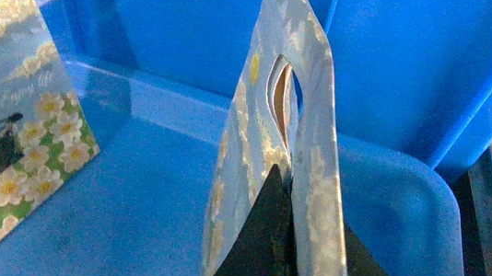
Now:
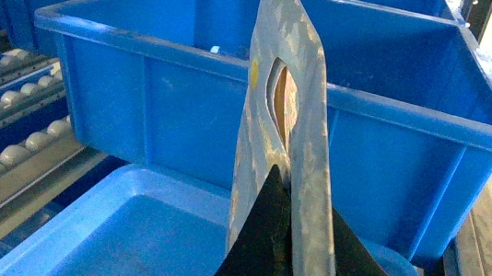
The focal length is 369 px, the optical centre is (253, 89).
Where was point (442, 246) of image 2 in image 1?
[477, 152]
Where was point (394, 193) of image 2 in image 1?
[427, 80]
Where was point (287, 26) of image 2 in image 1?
moved
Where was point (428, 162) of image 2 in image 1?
out of view
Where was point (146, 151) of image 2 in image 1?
[66, 31]
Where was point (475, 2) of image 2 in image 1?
out of view
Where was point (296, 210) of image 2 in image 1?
on the gripper
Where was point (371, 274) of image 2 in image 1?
on the gripper
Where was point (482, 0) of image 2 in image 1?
out of view
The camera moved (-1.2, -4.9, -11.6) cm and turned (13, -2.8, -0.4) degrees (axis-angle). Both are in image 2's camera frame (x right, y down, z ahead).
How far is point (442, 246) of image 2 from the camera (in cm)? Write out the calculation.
Same point in image 1: (477, 152)
Lens distortion: small
Without the rotation = (477, 152) rotated by (-13, 2.8, 0.4) degrees = (519, 249)
Shift in x = 519 − 442 = 77 px
Pixels from centre = 519 − 253 = 266 px
Depth = (focal length × move right − pixels from centre × move ahead) / shift = (369 × (-1.2) − 266 × (-11.6)) / 77 = (-442.8 − (-3085.6)) / 77 = 2642.8 / 77 = 34.3 cm
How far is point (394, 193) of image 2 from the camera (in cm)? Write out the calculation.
Same point in image 1: (427, 80)
Lens distortion: small
Without the rotation = (427, 80) rotated by (-13, 2.8, 0.4) degrees = (453, 167)
Shift in x = 453 − 394 = 59 px
Pixels from centre = 453 − 253 = 200 px
Depth = (focal length × move right − pixels from centre × move ahead) / shift = (369 × (-1.2) − 200 × (-11.6)) / 59 = (-442.8 − (-2320)) / 59 = 1877.2 / 59 = 31.8 cm
